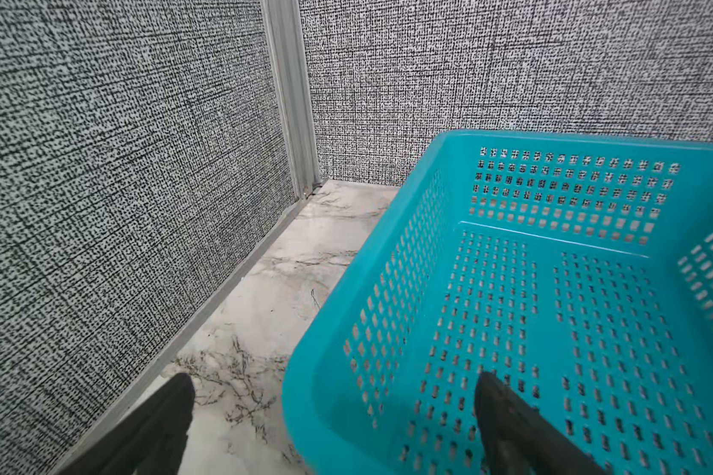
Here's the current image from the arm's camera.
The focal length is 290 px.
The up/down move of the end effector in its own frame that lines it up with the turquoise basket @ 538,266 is 8cm down.
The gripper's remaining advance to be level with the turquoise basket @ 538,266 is 18cm.
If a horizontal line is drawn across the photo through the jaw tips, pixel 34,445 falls below it.
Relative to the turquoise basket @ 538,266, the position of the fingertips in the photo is lower.
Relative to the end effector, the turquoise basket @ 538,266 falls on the right.
